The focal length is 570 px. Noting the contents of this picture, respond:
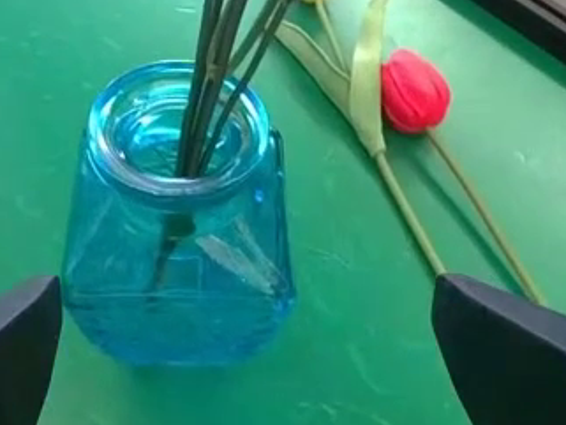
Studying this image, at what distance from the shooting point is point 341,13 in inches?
14.71

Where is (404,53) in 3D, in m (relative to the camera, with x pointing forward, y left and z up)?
(0.318, -0.064, 0.086)

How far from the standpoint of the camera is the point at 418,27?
37.8cm

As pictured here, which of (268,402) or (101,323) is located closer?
(101,323)

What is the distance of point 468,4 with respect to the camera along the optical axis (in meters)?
0.396

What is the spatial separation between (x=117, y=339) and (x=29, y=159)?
140 mm

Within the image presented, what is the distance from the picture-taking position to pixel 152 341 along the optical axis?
0.190 m

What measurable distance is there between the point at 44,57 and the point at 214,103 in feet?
0.742

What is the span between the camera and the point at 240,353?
0.684ft

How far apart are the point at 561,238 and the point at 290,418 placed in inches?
6.58

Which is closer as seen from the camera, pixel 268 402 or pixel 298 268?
pixel 268 402

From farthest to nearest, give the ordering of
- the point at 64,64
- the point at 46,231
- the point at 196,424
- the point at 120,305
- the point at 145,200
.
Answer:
the point at 64,64
the point at 46,231
the point at 196,424
the point at 120,305
the point at 145,200

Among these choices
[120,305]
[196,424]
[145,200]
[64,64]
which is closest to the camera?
[145,200]

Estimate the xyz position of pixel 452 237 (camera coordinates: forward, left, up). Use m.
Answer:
(0.295, -0.082, -0.012)

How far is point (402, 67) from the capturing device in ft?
1.034

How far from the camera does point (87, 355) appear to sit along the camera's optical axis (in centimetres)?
23.4

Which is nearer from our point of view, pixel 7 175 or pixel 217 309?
pixel 217 309

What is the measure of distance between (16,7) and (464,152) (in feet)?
0.930

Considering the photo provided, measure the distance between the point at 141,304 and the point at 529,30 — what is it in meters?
0.327

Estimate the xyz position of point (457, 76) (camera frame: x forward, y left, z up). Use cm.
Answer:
(35.8, -10.3, 8.2)

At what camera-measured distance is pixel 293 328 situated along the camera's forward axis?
0.256 meters

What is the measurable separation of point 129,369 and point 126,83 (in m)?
0.136

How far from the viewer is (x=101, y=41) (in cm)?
33.5
